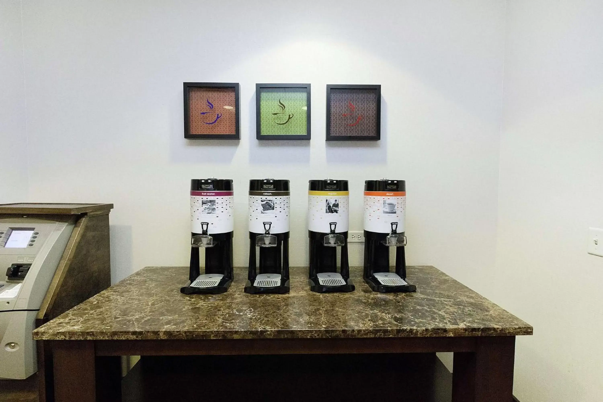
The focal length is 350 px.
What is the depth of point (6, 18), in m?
1.92
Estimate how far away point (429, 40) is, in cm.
203.4
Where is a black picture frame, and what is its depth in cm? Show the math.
Location: (259, 112)
Edge pixels: (269, 84), (293, 139)
Span in the image = sqrt((293 - 269)**2 + (139 - 84)**2) = 60 px
Real span ~ 34.0 cm
Depth = focal length * real span / span in the image = 350 * 34.0 / 60 = 198.3 cm
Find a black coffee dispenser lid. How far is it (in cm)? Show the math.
Location: (385, 185)
Edge pixels: (364, 185), (406, 185)
Span in the image = 406 - 364 = 42 px
Real span ~ 19.8 cm
Depth = focal length * real span / span in the image = 350 * 19.8 / 42 = 165.0 cm
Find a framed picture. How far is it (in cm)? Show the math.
Location: (211, 111)
Edge pixels: (195, 82), (228, 139)
Span in the image = sqrt((228 - 195)**2 + (139 - 82)**2) = 66 px
Real span ~ 37.0 cm
Depth = focal length * real span / span in the image = 350 * 37.0 / 66 = 196.2 cm
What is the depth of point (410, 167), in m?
2.07
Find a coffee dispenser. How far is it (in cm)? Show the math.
Location: (211, 236)
Edge pixels: (208, 293), (214, 178)
Span in the image = sqrt((214 - 208)**2 + (293 - 178)**2) = 115 px
Real span ~ 53.6 cm
Depth = focal length * real span / span in the image = 350 * 53.6 / 115 = 163.1 cm
